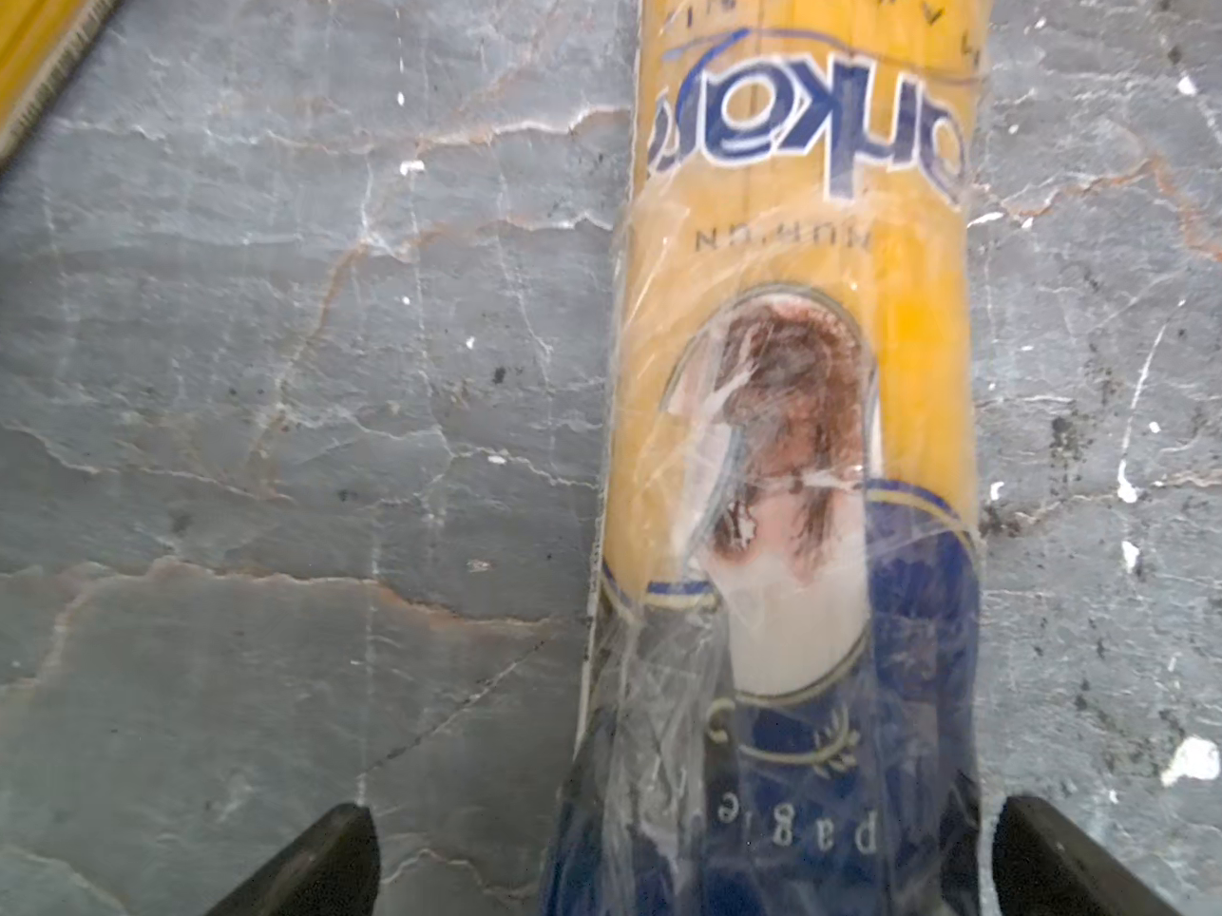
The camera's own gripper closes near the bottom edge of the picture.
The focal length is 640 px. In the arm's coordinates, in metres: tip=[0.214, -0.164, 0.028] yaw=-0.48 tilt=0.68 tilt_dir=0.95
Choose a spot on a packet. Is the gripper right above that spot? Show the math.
Packet: pixel (804, 339)
Going straight down, the gripper lands at: (683, 854)
Gap right in the image: about 0.016 m
Gap up in the image: about 0.070 m
Image right, in the arm's axes = (cos(yaw), sin(yaw)) = (cos(-0.48), sin(-0.48)) = (0.887, -0.462)
Image up, in the arm's axes = (-sin(yaw), cos(yaw)) = (0.462, 0.887)
Move = gap right * image right + gap up * image up = 0.016 * (0.887, -0.462) + 0.070 * (0.462, 0.887) = (0.047, 0.055) m
Goal = tip + move = (0.214, -0.164) + (0.047, 0.055) = (0.261, -0.109) m
Distance to move = sqrt(0.047^2 + 0.055^2) = 0.072 m
Lined up (within 0.02 m)? 0.072 >= 0.02, so no
